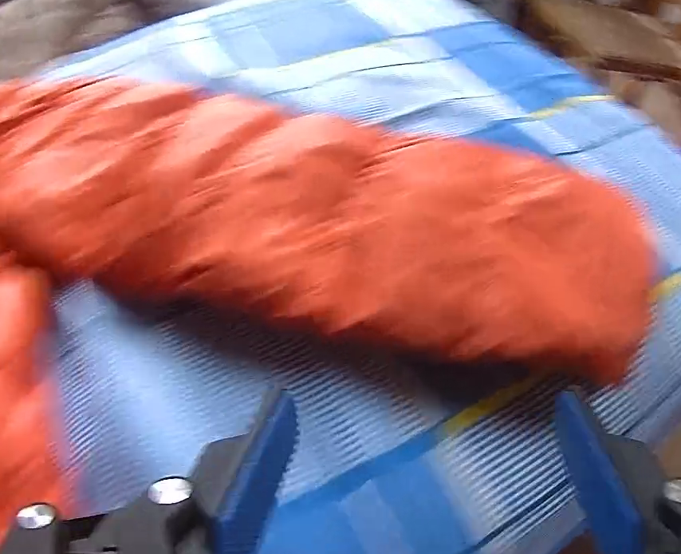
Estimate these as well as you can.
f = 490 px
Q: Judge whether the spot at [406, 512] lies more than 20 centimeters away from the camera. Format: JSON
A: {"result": false}
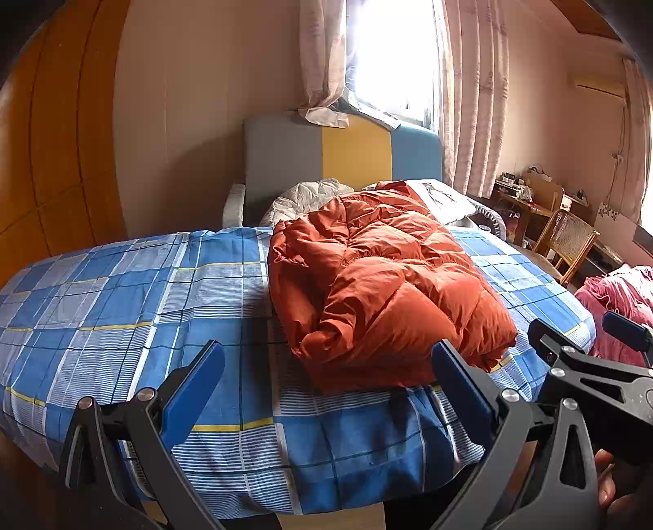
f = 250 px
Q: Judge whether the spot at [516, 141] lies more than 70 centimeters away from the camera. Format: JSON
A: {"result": true}
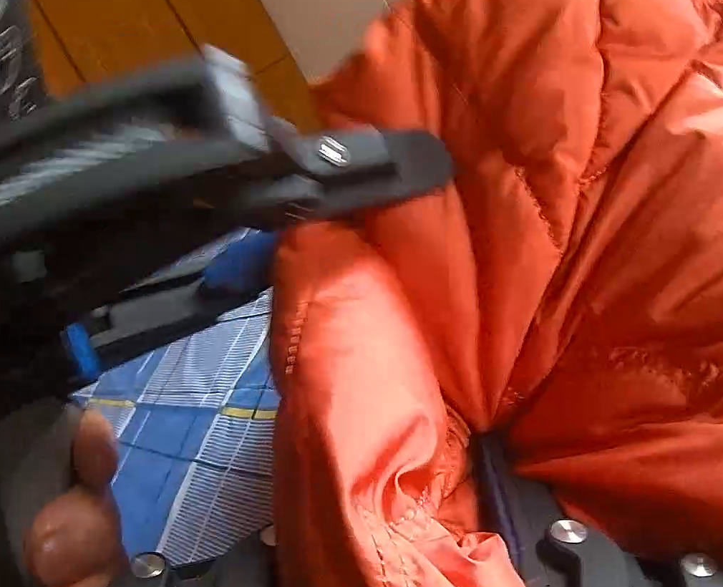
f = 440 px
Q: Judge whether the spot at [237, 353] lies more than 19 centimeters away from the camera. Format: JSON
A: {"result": true}
